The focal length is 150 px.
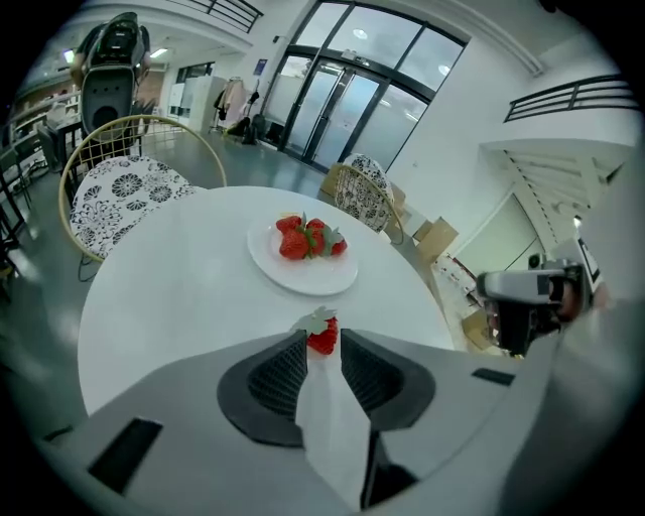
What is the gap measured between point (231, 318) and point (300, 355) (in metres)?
0.063

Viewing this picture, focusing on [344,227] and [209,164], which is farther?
[209,164]

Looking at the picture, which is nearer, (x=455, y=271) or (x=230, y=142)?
(x=230, y=142)

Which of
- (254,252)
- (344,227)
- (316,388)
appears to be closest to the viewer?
(316,388)

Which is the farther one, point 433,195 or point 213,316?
point 433,195

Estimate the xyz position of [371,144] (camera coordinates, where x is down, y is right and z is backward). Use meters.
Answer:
(-2.370, 0.986, -2.729)

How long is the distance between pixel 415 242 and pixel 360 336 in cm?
359.9

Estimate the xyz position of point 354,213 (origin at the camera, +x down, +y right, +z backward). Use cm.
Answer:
(-21.6, 14.7, -73.8)

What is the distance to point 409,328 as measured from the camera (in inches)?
7.42

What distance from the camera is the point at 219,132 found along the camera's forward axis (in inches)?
108.12

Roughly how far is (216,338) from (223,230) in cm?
12.5

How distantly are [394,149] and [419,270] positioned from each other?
2.489 metres

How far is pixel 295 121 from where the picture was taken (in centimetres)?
289.4

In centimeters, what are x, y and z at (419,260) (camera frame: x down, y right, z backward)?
(8.0, 175.8, -255.6)

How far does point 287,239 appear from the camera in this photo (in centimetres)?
16.5

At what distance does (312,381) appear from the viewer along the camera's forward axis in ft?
0.332

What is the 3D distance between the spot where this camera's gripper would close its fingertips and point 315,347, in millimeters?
27

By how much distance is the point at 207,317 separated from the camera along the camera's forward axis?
0.098 meters

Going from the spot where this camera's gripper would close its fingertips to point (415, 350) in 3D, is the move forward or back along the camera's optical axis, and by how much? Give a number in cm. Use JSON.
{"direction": "back", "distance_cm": 4.9}

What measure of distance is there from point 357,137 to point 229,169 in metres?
2.603

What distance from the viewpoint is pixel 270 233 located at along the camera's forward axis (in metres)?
0.187

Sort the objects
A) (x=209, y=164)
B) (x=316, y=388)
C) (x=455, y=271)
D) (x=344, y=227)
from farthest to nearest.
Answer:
(x=455, y=271), (x=209, y=164), (x=344, y=227), (x=316, y=388)

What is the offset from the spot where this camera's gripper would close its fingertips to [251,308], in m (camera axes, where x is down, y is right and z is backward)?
(-0.007, -0.072, -0.012)

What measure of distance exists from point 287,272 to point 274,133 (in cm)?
457.2

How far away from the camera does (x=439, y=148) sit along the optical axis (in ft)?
6.837

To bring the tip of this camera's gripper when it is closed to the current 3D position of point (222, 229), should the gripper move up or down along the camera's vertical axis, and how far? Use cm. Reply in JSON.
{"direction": "up", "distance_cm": 8.6}

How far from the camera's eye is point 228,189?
224 millimetres
